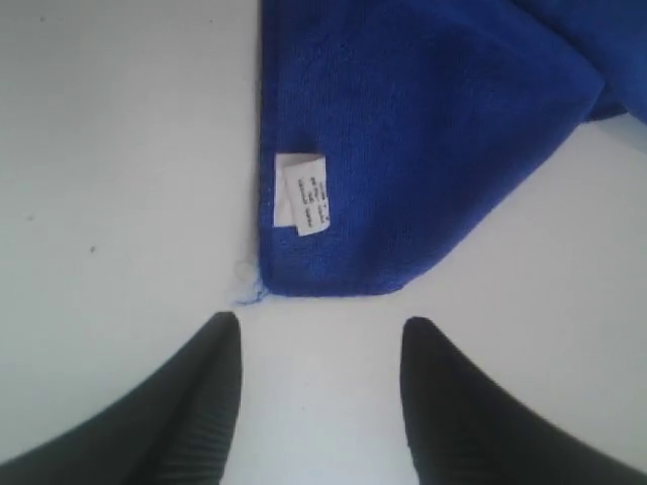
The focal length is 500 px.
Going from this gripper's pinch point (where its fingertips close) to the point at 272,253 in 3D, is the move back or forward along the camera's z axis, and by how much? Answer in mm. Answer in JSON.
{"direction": "forward", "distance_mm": 57}

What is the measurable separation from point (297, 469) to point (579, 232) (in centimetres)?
16.0

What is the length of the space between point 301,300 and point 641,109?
16.5cm

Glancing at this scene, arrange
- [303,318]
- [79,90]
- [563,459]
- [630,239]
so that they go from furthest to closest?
[630,239] → [303,318] → [79,90] → [563,459]

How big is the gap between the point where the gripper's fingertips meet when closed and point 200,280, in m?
0.069

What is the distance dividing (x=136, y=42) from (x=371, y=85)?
0.254 feet

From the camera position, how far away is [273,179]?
0.568 ft

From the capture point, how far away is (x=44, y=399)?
0.537 feet

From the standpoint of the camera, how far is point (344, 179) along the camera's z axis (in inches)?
7.08

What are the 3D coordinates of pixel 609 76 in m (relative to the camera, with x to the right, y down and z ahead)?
(0.116, -0.059, 0.204)

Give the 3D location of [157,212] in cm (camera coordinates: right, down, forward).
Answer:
(-5.4, -0.3, 16.4)

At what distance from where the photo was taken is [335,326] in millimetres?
195

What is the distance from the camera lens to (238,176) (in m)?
0.171

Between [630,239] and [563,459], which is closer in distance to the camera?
[563,459]

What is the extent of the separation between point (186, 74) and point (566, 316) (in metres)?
0.197

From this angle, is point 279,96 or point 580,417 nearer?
point 279,96

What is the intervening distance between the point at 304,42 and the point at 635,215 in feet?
0.581

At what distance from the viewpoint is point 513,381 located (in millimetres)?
232

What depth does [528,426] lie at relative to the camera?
74 mm

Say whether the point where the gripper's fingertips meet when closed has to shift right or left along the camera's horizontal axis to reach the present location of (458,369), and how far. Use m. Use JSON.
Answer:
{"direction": "right", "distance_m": 0.025}

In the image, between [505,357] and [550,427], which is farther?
[505,357]

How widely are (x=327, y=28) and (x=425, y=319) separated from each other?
105 mm

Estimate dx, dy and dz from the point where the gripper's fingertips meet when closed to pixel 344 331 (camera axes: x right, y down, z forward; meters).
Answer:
(0.009, 0.012, 0.076)

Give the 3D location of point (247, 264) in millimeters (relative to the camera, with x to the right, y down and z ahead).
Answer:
(-27, 15, 178)

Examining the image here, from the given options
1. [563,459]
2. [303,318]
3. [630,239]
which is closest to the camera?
[563,459]

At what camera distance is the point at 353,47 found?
17.1 cm

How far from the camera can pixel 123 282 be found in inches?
6.49
